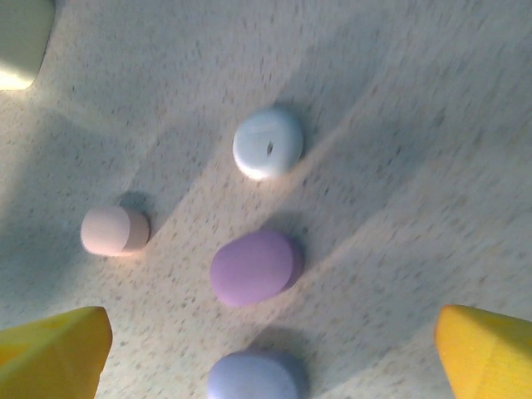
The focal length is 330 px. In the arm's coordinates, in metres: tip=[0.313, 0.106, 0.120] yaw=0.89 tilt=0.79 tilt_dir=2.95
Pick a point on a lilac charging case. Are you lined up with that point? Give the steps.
Lilac charging case: pixel (259, 265)
Going straight down, the gripper lands at: (353, 297)
Gap right in the picture ≈ -0.048 m
Gap up in the picture ≈ 0.019 m
Picture right, in the arm's axes = (cos(yaw), sin(yaw)) = (cos(0.89), sin(0.89)) = (0.629, 0.777)
Picture up, in the arm's axes = (-sin(yaw), cos(yaw)) = (-0.777, 0.629)
Move = gap right * picture right + gap up * picture up = -0.048 * (0.629, 0.777) + 0.019 * (-0.777, 0.629) = (-0.045, -0.025) m
Target = tip + move = (0.313, 0.106) + (-0.045, -0.025) = (0.268, 0.081) m
Length of the move = sqrt((-0.045)^2 + (-0.025)^2) = 0.051 m
Lined up (within 0.02 m)? 0.051 >= 0.02, so no
